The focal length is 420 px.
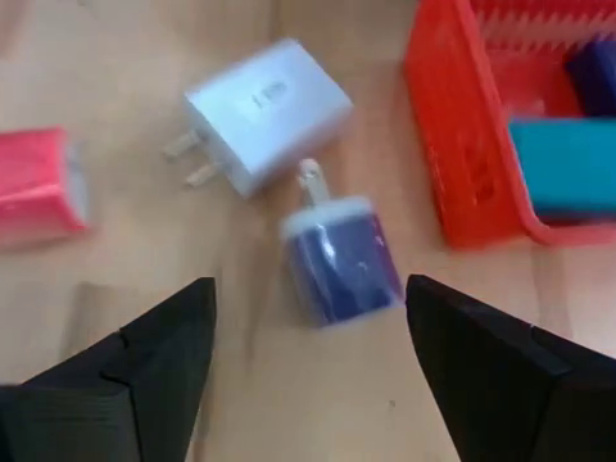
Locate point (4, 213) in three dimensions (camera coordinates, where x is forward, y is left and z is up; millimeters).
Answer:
(109, 84, 5)

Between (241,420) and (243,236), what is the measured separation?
6.0cm

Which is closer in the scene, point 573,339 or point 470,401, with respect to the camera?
point 470,401

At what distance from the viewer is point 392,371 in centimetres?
14.4

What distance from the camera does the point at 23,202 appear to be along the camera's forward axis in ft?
0.361

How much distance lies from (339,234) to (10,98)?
0.129 metres

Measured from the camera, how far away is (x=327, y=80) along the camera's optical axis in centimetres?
14.8

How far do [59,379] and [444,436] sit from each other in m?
0.125

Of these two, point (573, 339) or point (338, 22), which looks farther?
point (338, 22)

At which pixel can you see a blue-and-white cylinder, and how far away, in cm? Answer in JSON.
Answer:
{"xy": [340, 262], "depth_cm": 12.1}

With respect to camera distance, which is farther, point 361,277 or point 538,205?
point 538,205

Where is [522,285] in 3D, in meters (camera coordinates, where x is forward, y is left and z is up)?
(0.163, -0.081, -0.021)

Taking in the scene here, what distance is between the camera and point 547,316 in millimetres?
161

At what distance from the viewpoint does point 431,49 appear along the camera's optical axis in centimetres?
14.3

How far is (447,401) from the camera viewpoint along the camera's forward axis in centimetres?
9.0

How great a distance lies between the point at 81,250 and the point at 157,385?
3.43 inches

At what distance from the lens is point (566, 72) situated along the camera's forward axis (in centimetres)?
19.4

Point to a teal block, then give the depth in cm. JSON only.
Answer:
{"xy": [615, 163], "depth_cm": 15.2}

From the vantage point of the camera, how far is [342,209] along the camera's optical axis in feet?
0.409

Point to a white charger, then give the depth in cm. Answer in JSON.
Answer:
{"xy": [262, 114], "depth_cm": 13.7}
